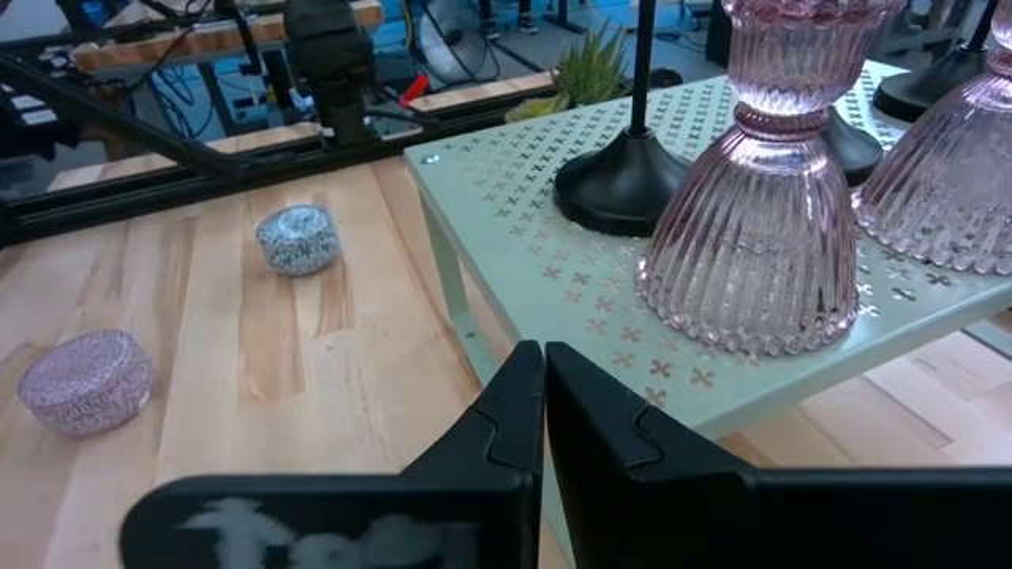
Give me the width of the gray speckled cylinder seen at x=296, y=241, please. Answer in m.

0.062

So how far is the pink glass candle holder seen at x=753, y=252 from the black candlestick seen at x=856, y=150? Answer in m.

0.128

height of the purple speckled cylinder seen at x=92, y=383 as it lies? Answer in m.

0.042

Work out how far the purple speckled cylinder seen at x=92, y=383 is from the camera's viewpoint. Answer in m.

0.300

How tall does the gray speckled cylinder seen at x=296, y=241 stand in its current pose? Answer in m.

0.042

